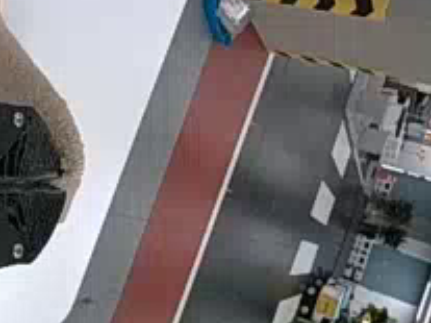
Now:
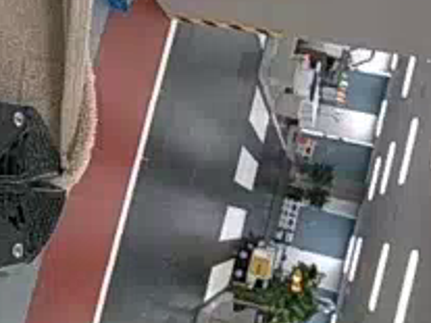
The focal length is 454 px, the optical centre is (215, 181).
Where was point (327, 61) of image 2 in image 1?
[417, 96]
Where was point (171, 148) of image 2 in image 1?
[254, 180]
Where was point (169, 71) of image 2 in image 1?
[261, 104]
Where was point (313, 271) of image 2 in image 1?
[383, 316]
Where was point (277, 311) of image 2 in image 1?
out of view
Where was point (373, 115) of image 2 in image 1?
out of view
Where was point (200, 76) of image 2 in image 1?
[290, 108]
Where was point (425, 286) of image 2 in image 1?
out of view
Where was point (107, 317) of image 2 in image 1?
out of view
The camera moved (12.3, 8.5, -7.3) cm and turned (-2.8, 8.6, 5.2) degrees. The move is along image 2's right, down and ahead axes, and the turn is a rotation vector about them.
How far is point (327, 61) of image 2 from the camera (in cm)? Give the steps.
Match in image 1: (417, 96)
Lens distortion: small
Without the rotation = (417, 96) rotated by (2.8, -8.6, -5.2) degrees = (333, 64)
Parallax in x = 333 - 327 = 6 px, too small to triangulate
Estimated depth ≈ 1089.3 cm
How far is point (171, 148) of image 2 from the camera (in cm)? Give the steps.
Match in image 1: (254, 180)
Lens distortion: small
Without the rotation = (254, 180) rotated by (2.8, -8.6, -5.2) degrees = (185, 157)
Parallax in x = 185 - 171 = 14 px
Pixels from centre = 185 - 215 = -30 px
Depth = (focal length * move right - pixels from centre * move ahead) / parallax = (454 * 12.3 - (-30) * (-7.3)) / 14 = (5584.2 - 219) / 14 = 5365.2 / 14 = 383.2 cm
